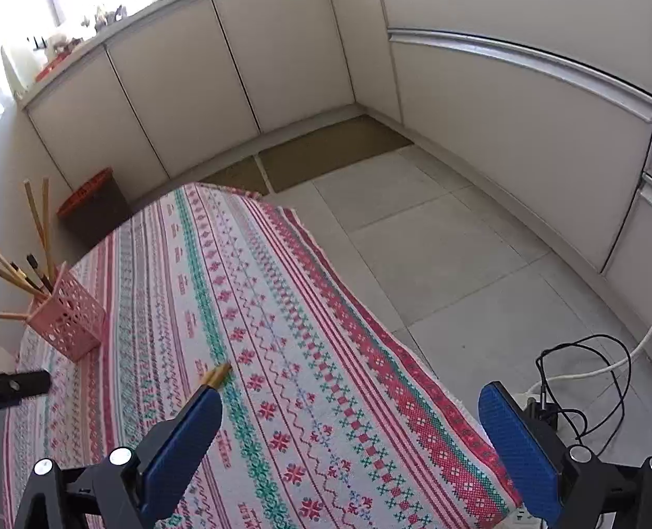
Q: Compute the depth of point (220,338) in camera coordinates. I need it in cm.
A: 29.6 cm.
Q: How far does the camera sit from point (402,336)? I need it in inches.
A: 21.2 in.
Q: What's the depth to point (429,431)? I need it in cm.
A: 19.1 cm.
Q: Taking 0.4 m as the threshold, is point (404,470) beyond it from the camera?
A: No.
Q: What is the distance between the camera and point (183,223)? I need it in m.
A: 0.482 m.
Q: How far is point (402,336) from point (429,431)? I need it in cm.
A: 35.3 cm.
